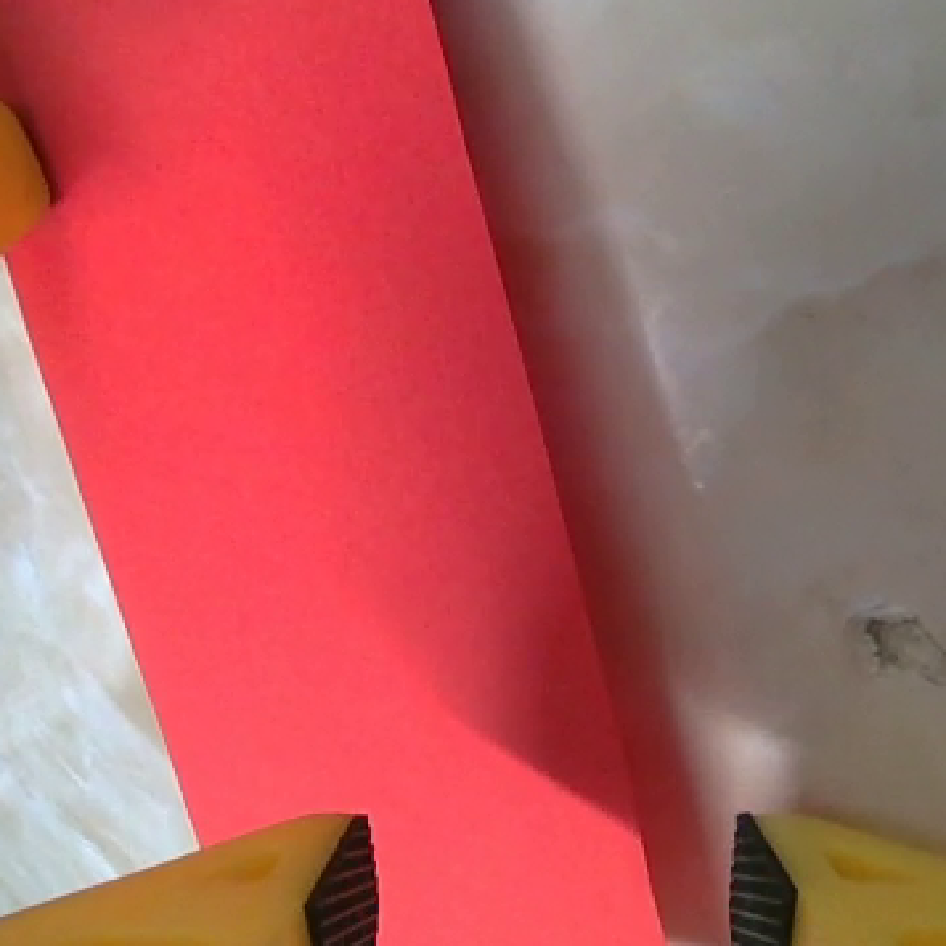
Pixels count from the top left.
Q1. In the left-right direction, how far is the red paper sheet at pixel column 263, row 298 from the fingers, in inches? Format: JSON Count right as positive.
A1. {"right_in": -1.2}

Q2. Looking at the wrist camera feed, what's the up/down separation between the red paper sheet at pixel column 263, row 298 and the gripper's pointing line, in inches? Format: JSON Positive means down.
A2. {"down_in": -1.6}

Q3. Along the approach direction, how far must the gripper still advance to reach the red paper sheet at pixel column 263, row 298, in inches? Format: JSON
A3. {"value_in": 1.6}

